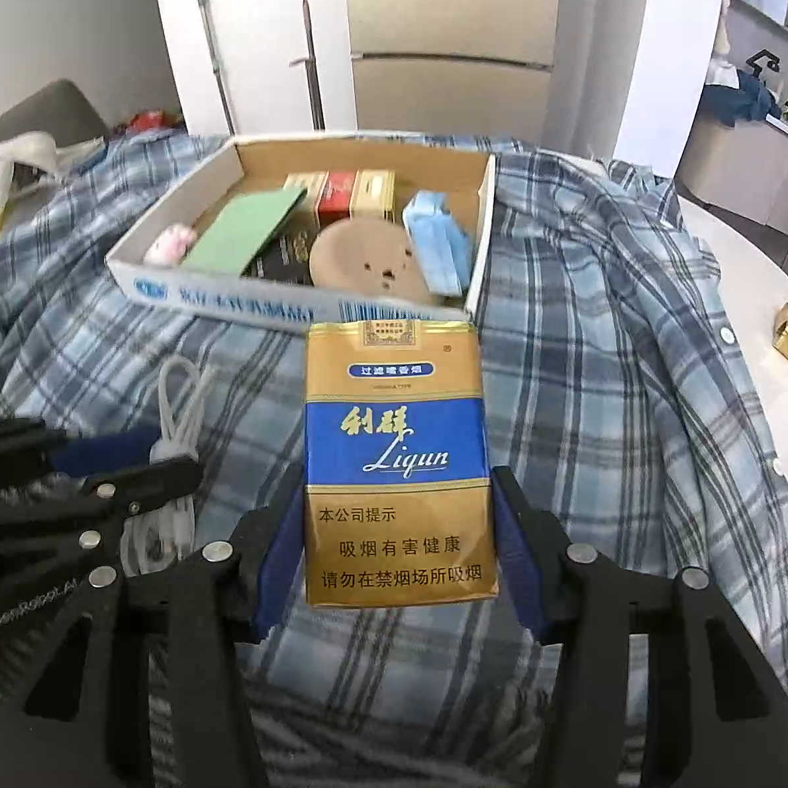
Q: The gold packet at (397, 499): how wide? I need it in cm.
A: about 5.1 centimetres
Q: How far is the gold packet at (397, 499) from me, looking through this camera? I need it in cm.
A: about 10.6 centimetres
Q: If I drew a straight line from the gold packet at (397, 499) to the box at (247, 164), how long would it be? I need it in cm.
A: about 35.1 centimetres
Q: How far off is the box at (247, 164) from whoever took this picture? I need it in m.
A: about 0.332 metres
